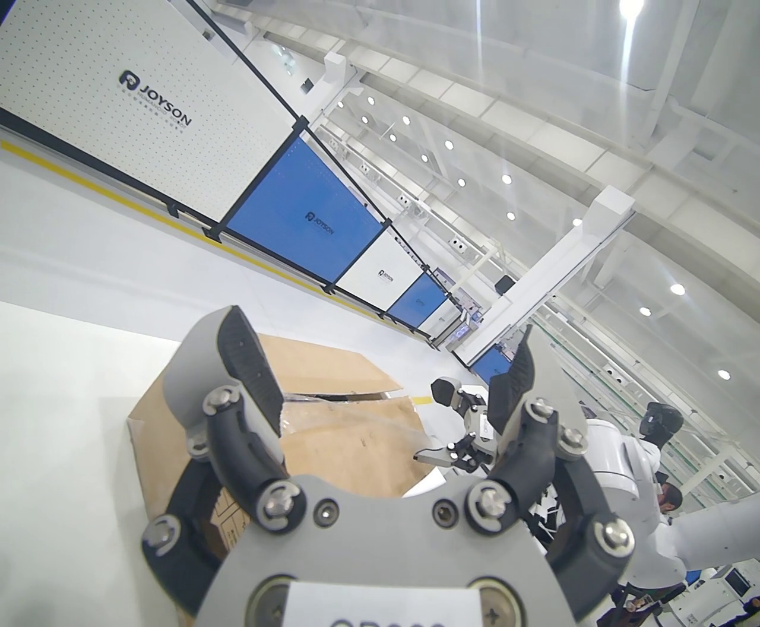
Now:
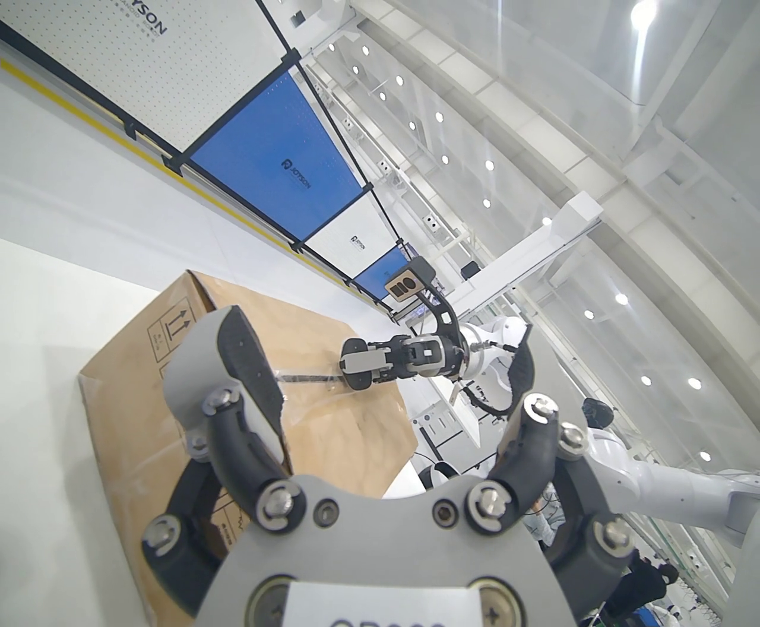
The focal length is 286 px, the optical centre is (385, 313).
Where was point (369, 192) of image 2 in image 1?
[389, 227]
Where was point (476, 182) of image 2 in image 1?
[497, 198]
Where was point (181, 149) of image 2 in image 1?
[218, 220]
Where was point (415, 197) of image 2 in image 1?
[438, 223]
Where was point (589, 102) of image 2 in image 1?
[596, 99]
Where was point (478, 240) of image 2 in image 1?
[507, 253]
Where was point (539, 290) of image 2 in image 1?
[584, 294]
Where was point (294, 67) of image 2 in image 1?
[304, 132]
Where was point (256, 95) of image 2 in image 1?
[276, 162]
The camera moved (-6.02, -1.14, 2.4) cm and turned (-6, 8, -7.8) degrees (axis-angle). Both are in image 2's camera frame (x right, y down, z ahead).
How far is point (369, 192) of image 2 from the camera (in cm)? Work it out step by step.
Same point in image 1: (389, 227)
Lens distortion: small
Without the rotation = (389, 227) rotated by (6, -8, 7.8) degrees = (363, 191)
Parallax in x = 363 − 369 = -6 px, too small to triangulate
Estimated depth ≈ 303.7 cm
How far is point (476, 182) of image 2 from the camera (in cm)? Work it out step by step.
Same point in image 1: (497, 198)
Lens distortion: small
Without the rotation = (497, 198) rotated by (6, -8, 7.8) degrees = (473, 182)
Parallax in x = 473 − 476 = -3 px, too small to triangulate
Estimated depth ≈ 649.9 cm
